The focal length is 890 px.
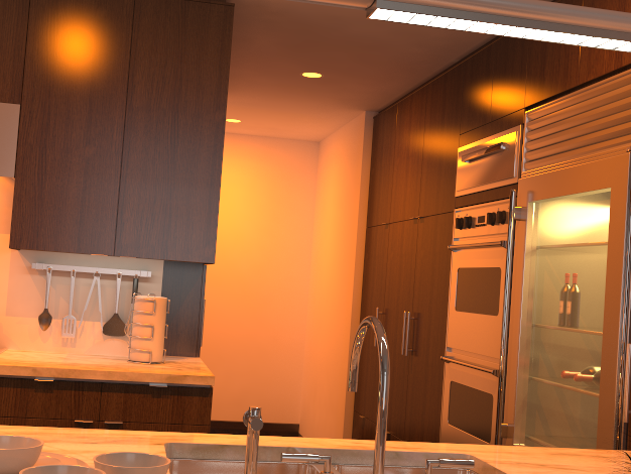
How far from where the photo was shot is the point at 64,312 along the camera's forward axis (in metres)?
4.13

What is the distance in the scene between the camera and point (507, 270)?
380 centimetres

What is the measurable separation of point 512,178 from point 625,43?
221cm

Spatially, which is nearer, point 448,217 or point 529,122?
point 529,122

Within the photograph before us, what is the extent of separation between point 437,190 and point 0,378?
2562 mm

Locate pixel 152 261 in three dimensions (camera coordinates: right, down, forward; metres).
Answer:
(-0.77, 0.12, 4.23)

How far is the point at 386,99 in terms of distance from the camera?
6.04 m

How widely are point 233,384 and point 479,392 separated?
3984 millimetres

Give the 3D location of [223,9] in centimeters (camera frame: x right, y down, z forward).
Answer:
(-42, -103, 404)

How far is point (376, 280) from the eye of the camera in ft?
19.8

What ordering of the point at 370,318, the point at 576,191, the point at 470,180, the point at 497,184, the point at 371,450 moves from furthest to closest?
the point at 470,180 → the point at 497,184 → the point at 576,191 → the point at 371,450 → the point at 370,318

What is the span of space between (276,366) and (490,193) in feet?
13.3

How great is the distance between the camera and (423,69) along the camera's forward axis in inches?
203

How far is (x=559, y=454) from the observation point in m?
2.35

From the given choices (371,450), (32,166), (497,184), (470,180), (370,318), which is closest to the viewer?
(370,318)

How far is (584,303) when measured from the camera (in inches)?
129

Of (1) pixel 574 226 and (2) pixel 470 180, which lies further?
(2) pixel 470 180

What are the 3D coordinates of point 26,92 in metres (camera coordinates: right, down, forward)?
(-1.25, -0.62, 3.84)

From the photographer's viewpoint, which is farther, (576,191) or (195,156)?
(195,156)

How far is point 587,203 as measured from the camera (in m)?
3.33

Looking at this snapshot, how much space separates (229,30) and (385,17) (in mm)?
2424

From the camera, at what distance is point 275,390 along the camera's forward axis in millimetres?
7872

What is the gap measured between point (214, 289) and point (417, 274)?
301 cm
